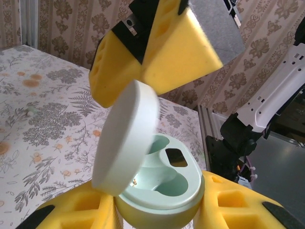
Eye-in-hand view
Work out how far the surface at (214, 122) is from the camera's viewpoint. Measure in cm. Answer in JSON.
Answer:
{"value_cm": 71.9}
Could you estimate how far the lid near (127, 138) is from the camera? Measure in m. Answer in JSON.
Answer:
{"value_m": 0.059}
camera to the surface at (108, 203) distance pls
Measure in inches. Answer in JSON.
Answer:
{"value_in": 2.5}
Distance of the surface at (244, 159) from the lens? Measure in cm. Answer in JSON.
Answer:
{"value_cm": 55.6}
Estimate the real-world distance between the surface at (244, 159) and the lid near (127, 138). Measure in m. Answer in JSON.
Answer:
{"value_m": 0.586}
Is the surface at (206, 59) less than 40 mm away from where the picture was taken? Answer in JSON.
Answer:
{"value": false}
